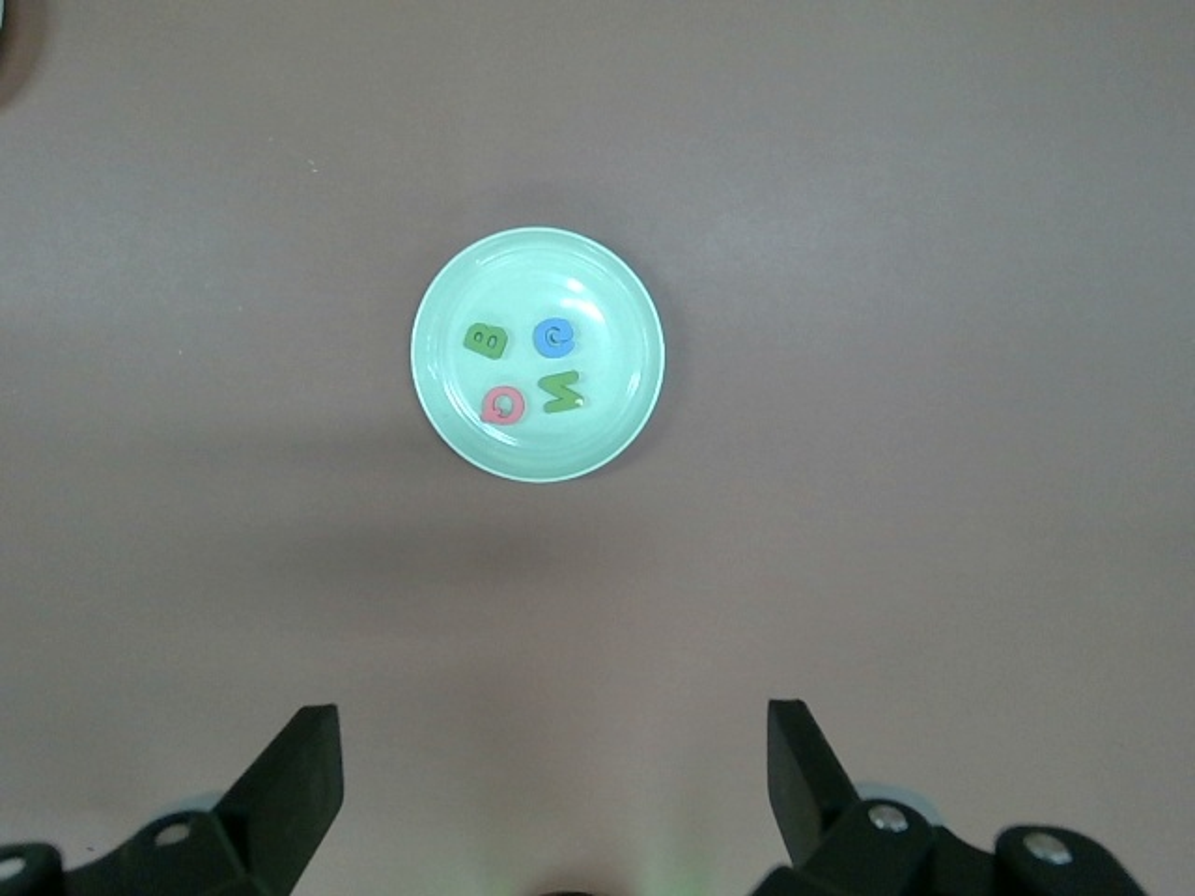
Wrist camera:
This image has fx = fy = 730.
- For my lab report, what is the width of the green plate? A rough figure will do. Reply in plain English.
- Width-wise, the green plate comes in at 198 mm.
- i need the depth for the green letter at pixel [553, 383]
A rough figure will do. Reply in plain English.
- The green letter at pixel [553, 383] has a depth from the camera of 589 mm.
